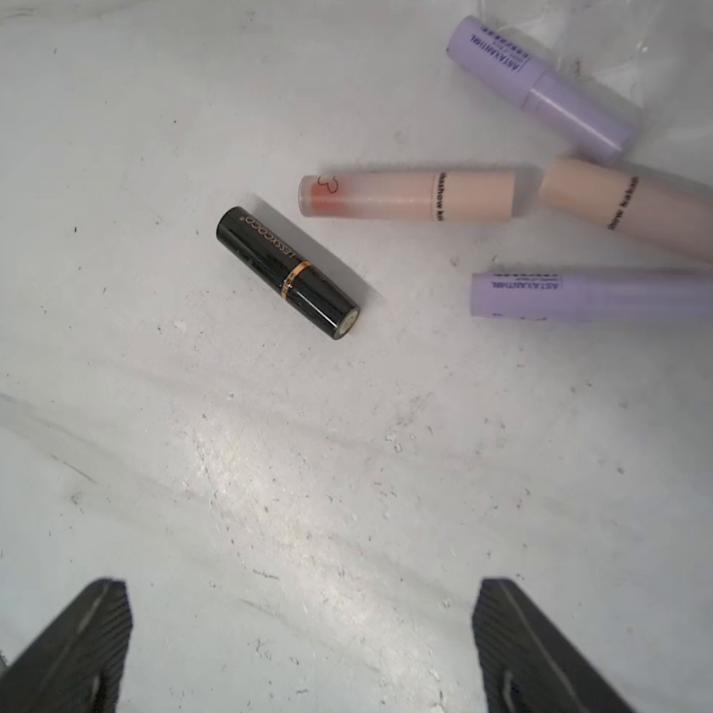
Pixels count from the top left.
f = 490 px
- In this image, is the lipstick at x=308, y=291 less than 9.8 cm from the tips of the fingers?
- no
